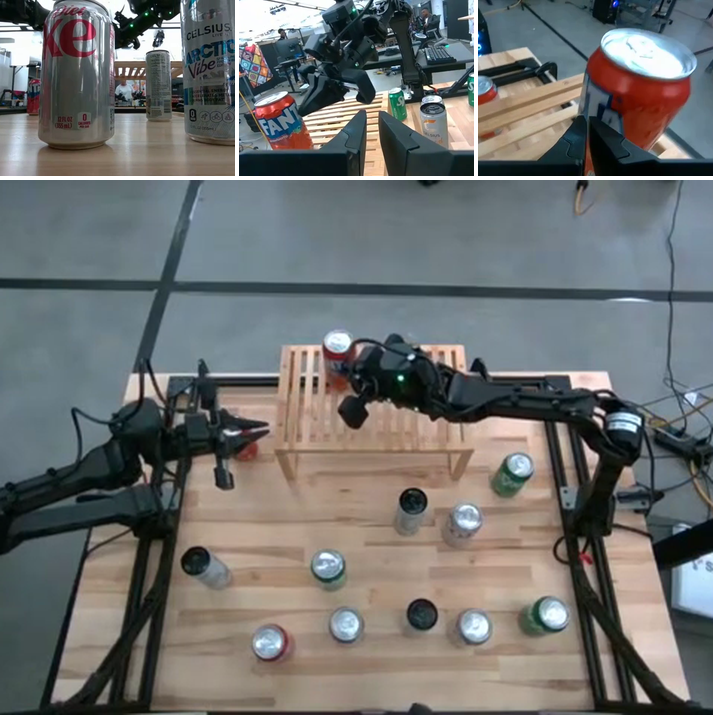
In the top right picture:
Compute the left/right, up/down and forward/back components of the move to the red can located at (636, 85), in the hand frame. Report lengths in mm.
right by 26, up by 25, forward by 1
